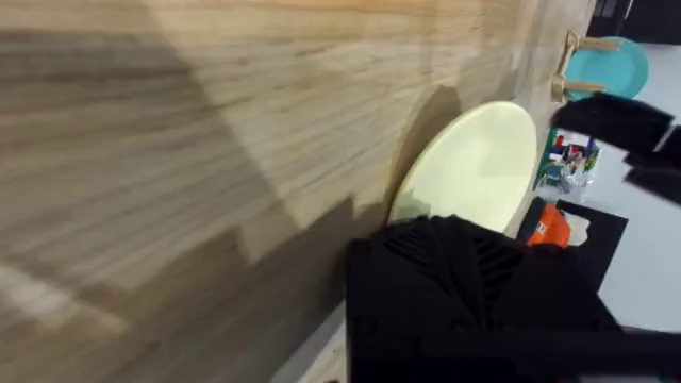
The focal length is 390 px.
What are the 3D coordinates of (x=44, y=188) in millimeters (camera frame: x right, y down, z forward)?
(-47, -1, 63)

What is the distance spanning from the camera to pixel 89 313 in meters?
0.075

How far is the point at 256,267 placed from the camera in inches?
4.54

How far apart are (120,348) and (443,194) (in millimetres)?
158

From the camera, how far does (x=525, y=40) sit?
34.8 cm

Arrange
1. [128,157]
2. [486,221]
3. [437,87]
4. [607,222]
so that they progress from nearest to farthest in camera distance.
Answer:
[128,157] < [437,87] < [486,221] < [607,222]

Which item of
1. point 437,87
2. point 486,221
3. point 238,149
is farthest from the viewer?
point 486,221

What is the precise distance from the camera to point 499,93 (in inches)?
12.70

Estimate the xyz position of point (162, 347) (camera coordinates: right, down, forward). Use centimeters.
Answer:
(-4.2, 3.7, 9.3)

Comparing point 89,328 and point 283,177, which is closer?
point 89,328

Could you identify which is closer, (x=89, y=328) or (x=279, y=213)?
(x=89, y=328)

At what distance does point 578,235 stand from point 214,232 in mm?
1891

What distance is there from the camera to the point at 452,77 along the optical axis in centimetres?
21.4

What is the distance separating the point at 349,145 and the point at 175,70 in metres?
0.074

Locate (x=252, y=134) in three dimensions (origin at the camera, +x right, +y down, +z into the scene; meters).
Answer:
(-0.021, -0.015, 0.098)

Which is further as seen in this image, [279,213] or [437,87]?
[437,87]

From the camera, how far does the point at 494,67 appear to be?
28.1cm

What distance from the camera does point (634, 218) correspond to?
79.34 inches

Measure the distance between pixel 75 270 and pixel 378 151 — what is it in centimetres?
11.7

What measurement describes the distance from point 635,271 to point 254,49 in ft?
8.264

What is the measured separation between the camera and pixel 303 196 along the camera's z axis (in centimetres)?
12.5

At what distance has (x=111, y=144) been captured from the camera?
6.9 centimetres

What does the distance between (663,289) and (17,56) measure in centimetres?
259.0
